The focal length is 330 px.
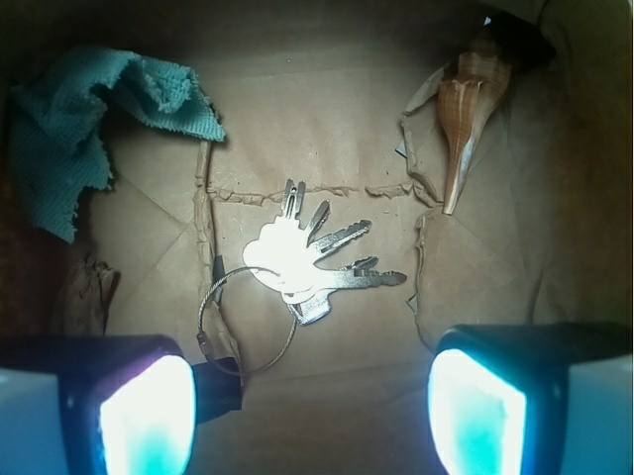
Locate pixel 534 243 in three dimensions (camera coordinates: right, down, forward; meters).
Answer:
(0.119, 0.001, 0.160)

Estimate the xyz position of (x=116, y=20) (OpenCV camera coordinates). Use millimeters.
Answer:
(-84, -101, 138)

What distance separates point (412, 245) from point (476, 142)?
0.057 metres

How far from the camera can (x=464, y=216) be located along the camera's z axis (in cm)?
16.4

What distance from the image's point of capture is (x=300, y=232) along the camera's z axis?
0.527ft

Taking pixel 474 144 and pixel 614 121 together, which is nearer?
pixel 614 121

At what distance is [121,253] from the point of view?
0.503 ft

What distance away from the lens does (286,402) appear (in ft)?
0.507

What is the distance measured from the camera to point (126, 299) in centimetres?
15.2

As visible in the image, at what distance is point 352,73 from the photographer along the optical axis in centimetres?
16.5

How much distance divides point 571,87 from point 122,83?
7.65 inches

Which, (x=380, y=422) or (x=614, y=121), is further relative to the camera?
(x=380, y=422)

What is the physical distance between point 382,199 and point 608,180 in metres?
0.096

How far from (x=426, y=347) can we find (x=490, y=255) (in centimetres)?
5.7

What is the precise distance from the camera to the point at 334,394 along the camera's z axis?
0.156 meters

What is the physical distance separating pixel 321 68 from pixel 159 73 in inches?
3.08

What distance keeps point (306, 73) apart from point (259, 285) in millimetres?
109

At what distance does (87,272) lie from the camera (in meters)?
0.141

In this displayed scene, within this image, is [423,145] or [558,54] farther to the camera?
[423,145]

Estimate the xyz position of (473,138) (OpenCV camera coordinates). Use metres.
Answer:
(0.079, -0.048, 0.146)

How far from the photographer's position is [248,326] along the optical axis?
0.514ft
